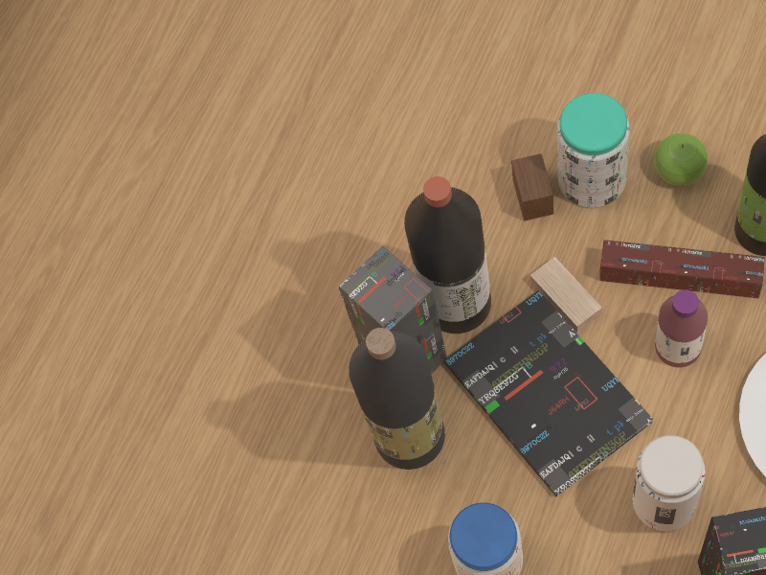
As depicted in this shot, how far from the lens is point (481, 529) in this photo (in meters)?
1.678

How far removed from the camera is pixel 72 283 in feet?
6.544

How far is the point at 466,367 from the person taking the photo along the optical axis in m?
1.866

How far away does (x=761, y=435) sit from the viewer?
5.871 ft

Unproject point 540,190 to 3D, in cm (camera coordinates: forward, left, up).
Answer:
(190.9, -20.0, 12.4)

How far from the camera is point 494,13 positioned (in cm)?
209.0

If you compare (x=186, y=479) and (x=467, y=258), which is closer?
(x=467, y=258)

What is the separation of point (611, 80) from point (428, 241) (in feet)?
1.593

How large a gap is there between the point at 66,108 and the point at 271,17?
1.037 ft

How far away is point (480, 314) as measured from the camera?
187.6cm

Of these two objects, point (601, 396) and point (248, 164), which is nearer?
point (601, 396)

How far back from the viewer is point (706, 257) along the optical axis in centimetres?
185.6

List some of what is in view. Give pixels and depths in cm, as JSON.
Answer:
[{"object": "bottle", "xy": [450, 254], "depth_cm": 169.0}]

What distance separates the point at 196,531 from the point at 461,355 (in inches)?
15.40

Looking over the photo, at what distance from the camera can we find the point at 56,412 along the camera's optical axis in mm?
1921

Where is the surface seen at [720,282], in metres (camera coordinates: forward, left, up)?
(1.849, -0.416, 0.006)

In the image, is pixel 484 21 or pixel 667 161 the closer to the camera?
pixel 667 161

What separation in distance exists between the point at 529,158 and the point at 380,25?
0.329m
